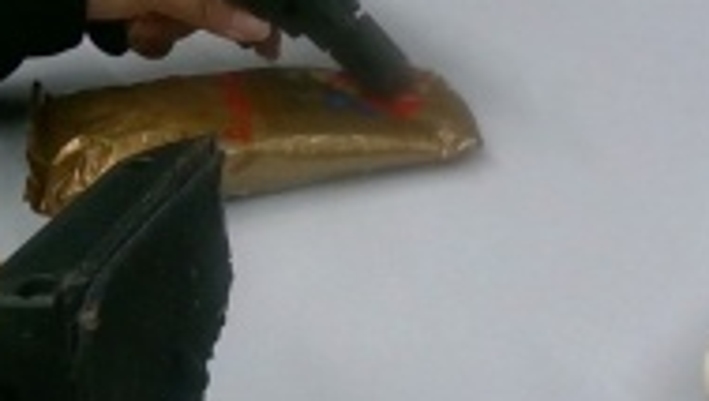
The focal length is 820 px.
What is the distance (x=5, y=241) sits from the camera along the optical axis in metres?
0.36

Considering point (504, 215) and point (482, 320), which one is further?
point (504, 215)

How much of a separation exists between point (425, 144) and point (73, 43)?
165 millimetres

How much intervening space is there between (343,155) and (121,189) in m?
0.27

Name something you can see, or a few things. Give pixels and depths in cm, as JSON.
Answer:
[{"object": "bag", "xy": [249, 129], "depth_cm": 36.0}]

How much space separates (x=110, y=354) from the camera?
72 millimetres

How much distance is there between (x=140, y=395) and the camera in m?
0.08

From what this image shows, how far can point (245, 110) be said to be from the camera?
37.1cm

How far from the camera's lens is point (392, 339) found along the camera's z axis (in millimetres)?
298

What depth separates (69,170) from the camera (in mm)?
359

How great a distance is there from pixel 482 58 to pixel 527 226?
0.456ft

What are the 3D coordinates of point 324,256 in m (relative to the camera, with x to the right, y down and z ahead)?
(-0.011, 0.022, 0.335)

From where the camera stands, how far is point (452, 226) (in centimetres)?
34.0

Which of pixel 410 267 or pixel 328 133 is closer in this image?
pixel 410 267

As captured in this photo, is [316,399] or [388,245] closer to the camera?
[316,399]

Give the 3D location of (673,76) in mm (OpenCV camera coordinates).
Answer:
(168, -65, 411)

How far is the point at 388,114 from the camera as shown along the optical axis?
0.37 meters

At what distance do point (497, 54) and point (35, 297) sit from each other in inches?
15.82
